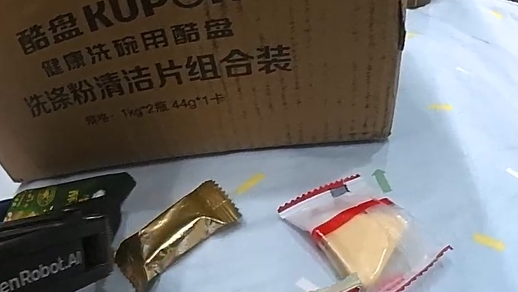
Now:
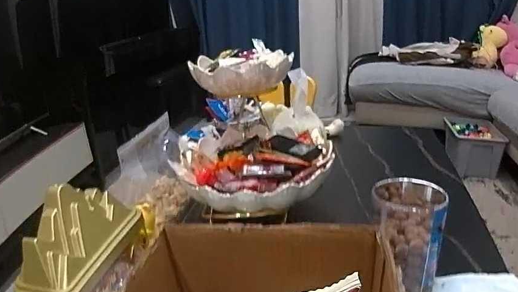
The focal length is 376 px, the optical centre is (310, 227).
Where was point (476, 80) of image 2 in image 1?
out of view
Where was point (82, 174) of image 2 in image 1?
hidden
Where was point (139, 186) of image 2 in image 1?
out of view
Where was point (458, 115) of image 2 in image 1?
out of view
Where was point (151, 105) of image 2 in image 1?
out of view
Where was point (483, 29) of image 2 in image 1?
out of view
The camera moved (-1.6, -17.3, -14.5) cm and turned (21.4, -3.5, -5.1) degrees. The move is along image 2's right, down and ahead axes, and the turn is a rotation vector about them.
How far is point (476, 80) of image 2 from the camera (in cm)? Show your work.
In image 1: out of view, so can't triangulate
Depth ≈ 178.6 cm
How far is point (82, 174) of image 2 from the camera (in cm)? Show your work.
In image 1: hidden, so can't triangulate
Depth ≈ 156.1 cm
